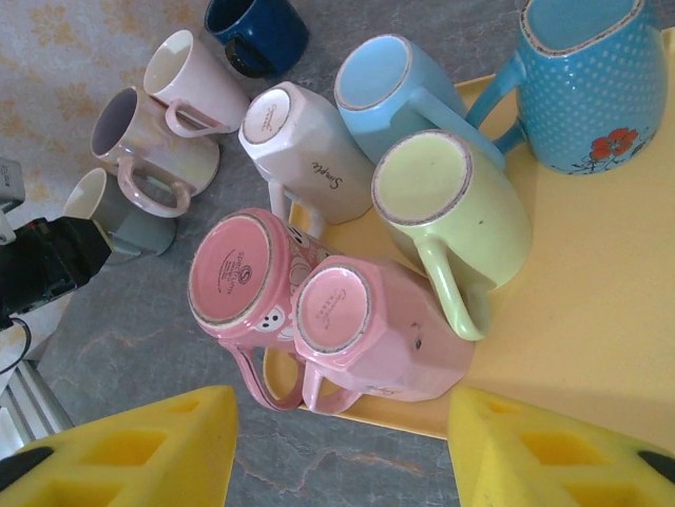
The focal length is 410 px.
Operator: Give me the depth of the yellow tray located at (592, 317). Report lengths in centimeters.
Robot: 24.5 centimeters.
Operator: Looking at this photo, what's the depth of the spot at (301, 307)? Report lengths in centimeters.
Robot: Estimated at 22.6 centimeters.
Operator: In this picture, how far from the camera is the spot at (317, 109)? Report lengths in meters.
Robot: That's 0.290 meters.
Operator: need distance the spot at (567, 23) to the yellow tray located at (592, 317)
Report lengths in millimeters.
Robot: Around 163 millimeters, point to point.
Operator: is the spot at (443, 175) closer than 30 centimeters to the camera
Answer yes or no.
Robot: Yes
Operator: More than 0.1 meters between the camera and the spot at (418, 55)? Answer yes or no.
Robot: Yes
